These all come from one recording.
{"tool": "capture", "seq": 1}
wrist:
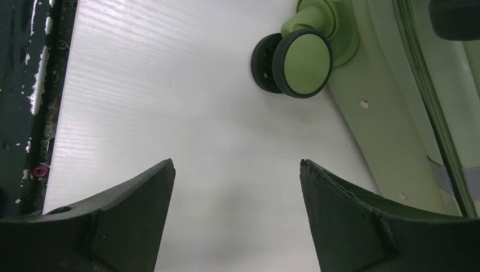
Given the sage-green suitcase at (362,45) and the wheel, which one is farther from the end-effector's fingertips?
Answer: the sage-green suitcase
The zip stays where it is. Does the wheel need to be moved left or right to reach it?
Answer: right
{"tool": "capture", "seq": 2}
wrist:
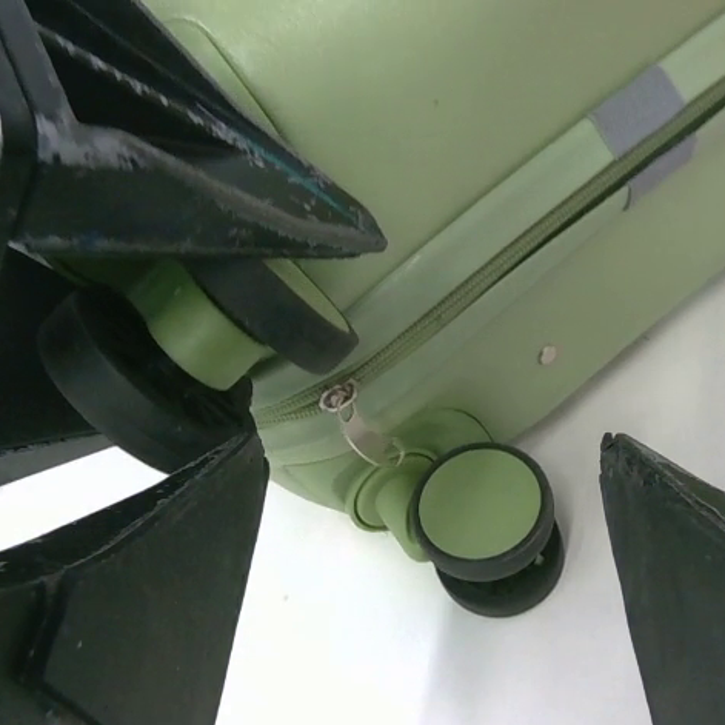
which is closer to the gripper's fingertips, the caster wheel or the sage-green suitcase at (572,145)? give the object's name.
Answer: the caster wheel
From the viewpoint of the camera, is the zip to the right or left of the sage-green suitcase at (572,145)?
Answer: left
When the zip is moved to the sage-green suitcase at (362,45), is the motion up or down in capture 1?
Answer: up
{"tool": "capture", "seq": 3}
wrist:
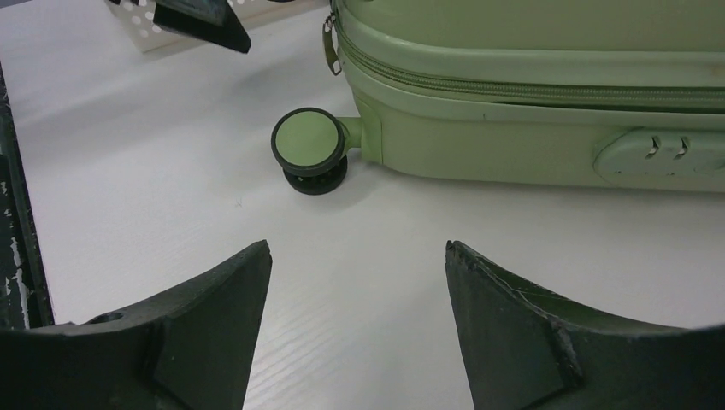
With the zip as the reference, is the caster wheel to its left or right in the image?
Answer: left
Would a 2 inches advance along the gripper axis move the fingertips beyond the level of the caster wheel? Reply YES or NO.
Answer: NO
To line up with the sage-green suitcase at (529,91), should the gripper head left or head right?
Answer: right
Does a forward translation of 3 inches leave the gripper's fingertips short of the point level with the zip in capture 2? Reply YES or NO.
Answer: NO
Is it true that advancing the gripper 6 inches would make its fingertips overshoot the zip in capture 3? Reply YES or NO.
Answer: YES
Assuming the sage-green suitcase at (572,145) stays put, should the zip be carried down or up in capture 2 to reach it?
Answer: up
